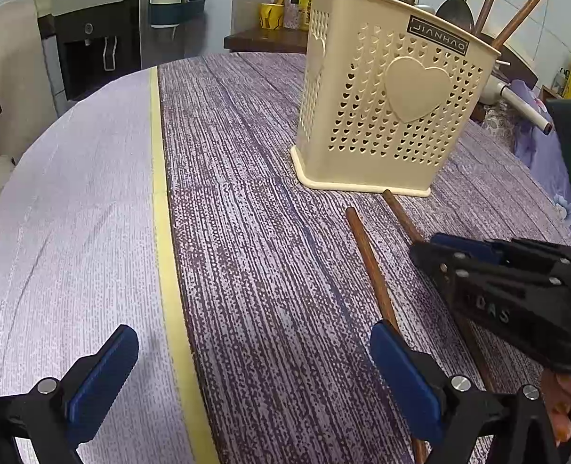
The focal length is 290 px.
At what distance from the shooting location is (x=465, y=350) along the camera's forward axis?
0.487 ft

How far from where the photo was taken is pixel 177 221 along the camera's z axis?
0.597 feet

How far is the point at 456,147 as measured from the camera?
358mm

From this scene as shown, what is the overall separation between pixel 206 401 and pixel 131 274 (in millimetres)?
84

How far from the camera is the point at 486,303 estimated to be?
9.5cm

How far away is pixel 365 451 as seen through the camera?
0.343 feet

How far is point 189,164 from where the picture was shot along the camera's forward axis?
0.734 ft

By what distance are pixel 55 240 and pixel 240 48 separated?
0.770m

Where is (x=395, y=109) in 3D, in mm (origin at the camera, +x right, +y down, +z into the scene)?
(78, -85, 179)

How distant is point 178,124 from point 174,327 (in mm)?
220

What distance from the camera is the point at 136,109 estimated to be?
0.282 m

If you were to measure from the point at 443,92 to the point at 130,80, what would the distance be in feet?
1.343

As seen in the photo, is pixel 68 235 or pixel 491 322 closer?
pixel 491 322

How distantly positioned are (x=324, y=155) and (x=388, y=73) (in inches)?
3.07

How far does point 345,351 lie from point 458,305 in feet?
0.207

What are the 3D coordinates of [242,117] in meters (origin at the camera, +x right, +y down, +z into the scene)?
(-0.044, -0.124, 0.292)

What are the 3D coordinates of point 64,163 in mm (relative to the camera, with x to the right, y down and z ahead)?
(-203, -67, 206)

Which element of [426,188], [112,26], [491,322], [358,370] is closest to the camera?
[491,322]

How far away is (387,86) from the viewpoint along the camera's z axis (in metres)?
0.165

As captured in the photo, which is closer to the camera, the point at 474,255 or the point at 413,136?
the point at 474,255

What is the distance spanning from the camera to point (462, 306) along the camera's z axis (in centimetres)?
10.7

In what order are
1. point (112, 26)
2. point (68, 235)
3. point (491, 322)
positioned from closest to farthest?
point (491, 322)
point (68, 235)
point (112, 26)

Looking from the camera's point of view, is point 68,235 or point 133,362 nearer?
point 133,362
